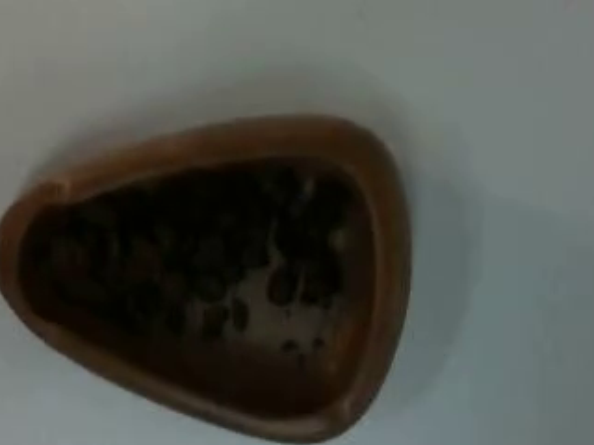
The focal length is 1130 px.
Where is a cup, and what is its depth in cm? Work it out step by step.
Pixel: (390, 267)
Edge pixels: (202, 127), (202, 419)
Size in pixels = 419 - 127 = 292 px
Physical size ≈ 6.8 cm
Distance = focal length × physical size / size in pixels = 1130 × 6.8 / 292 = 26.3 cm
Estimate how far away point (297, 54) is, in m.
0.27
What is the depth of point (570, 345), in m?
0.28
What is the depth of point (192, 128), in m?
0.27
